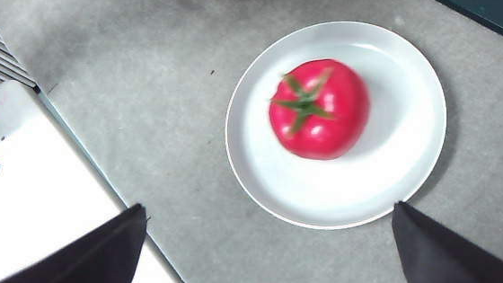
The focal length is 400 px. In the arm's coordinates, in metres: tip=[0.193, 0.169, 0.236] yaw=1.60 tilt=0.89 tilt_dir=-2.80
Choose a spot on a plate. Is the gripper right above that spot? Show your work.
Plate: at (348, 190)
Going straight down, the gripper lands at: (369, 279)
Gap right in the image ~ -0.008 m
Gap up in the image ~ 0.066 m
Image right, in the arm's axes = (cos(yaw), sin(yaw)) = (cos(1.60), sin(1.60)) = (-0.029, 1.000)
Image up, in the arm's axes = (-sin(yaw), cos(yaw)) = (-1.000, -0.029)
Move = gap right * image right + gap up * image up = -0.008 * (-0.029, 1.000) + 0.066 * (-1.000, -0.029) = (-0.066, -0.010) m
New position = tip + move = (0.193, 0.169) + (-0.066, -0.010) = (0.127, 0.159) m
Distance to move = sqrt((-0.066)**2 + (-0.010)**2) = 0.067 m
Lined up (within 0.02 m)? 0.067 >= 0.02, so no
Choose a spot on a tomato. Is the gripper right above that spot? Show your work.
Tomato: at (319, 110)
Going straight down, the gripper lands at: (369, 279)
Gap right in the image ~ -0.017 m
Gap up in the image ~ 0.115 m
Image right, in the arm's axes = (cos(yaw), sin(yaw)) = (cos(1.60), sin(1.60)) = (-0.029, 1.000)
Image up, in the arm's axes = (-sin(yaw), cos(yaw)) = (-1.000, -0.029)
Move = gap right * image right + gap up * image up = -0.017 * (-0.029, 1.000) + 0.115 * (-1.000, -0.029) = (-0.115, -0.020) m
New position = tip + move = (0.193, 0.169) + (-0.115, -0.020) = (0.078, 0.149) m
Distance to move = sqrt((-0.115)**2 + (-0.020)**2) = 0.117 m
Lined up (within 0.02 m)? 0.117 >= 0.02, so no
